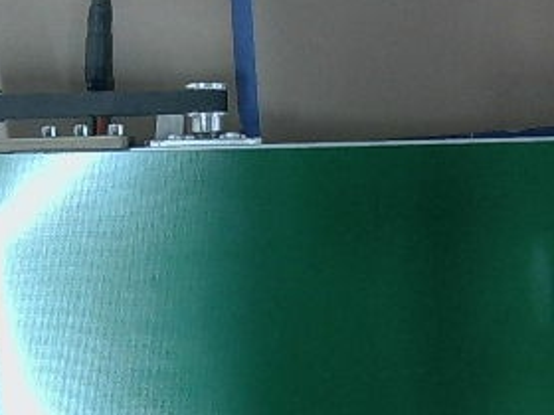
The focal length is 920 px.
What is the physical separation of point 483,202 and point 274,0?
0.144m

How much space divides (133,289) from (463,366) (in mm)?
145

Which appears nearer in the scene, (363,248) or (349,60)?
(363,248)

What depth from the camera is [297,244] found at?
38.9cm

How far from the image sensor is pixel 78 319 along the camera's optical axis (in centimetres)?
38.7

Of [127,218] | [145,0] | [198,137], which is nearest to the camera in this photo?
[127,218]

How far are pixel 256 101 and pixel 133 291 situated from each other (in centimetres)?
12.1

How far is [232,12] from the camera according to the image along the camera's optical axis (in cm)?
45.1

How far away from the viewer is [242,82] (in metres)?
0.454

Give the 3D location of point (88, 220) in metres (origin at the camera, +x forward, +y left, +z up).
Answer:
(0.385, 0.080, -0.005)

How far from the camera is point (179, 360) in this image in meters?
0.390

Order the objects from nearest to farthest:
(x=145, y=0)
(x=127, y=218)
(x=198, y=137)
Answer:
(x=127, y=218) → (x=198, y=137) → (x=145, y=0)

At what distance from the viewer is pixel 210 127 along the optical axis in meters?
0.414

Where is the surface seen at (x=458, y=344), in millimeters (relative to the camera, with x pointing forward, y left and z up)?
(393, -77, -59)

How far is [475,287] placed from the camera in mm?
392

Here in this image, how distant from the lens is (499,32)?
1.499 ft

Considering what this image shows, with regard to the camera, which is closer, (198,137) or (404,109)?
(198,137)

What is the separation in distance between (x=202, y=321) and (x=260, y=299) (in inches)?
1.04

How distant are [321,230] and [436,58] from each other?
0.395ft

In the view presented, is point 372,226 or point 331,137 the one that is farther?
point 331,137

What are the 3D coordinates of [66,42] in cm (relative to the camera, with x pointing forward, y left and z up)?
(44.9, 10.3, 8.0)

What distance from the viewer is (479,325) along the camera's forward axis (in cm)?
39.3

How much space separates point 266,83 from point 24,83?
0.388 ft
